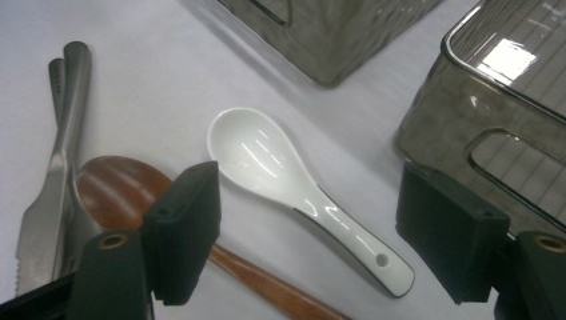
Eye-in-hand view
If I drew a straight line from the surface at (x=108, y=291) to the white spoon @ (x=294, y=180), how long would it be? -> Around 116 millimetres, point to point.
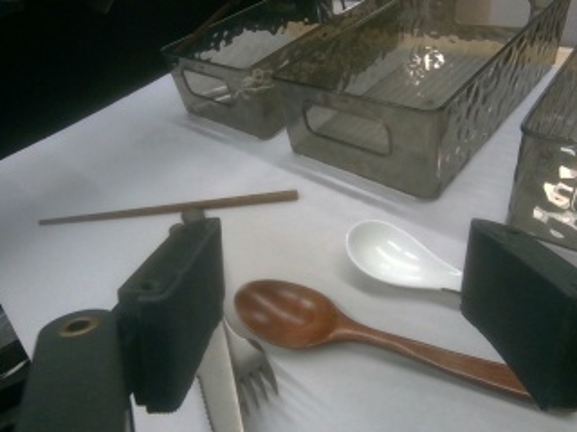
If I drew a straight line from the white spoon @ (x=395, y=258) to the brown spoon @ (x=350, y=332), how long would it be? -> Around 58 millimetres, point to point.
